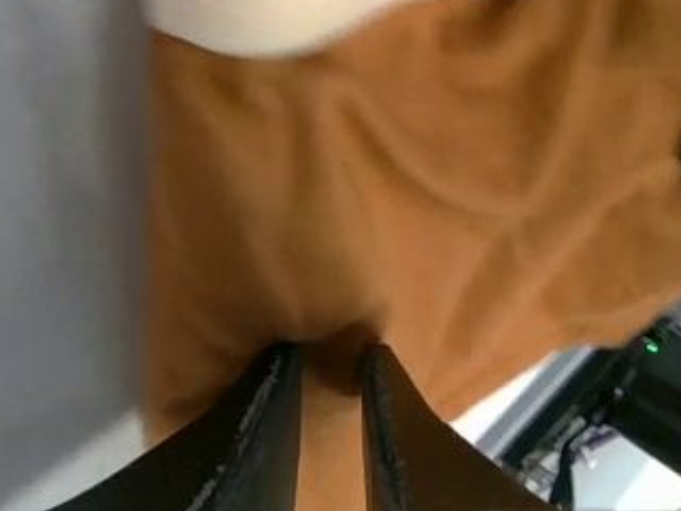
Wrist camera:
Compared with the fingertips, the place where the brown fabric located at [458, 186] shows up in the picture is higher.
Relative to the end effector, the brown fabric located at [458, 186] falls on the right.
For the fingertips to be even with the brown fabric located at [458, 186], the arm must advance 2.6 cm.
